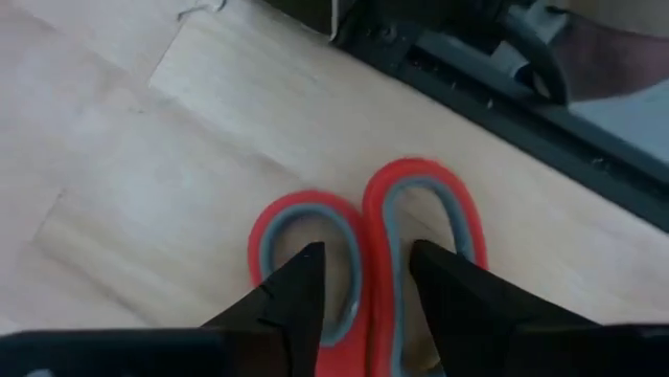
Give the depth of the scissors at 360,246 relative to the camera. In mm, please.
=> Roughly 81 mm.
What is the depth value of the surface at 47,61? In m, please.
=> Maybe 0.088 m.
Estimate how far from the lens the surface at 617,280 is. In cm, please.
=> I'd say 8.3 cm.
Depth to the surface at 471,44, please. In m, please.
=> Roughly 0.085 m.
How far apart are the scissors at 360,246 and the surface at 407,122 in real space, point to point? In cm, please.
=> Roughly 3.2 cm in a straight line.
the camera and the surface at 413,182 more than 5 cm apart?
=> Yes.
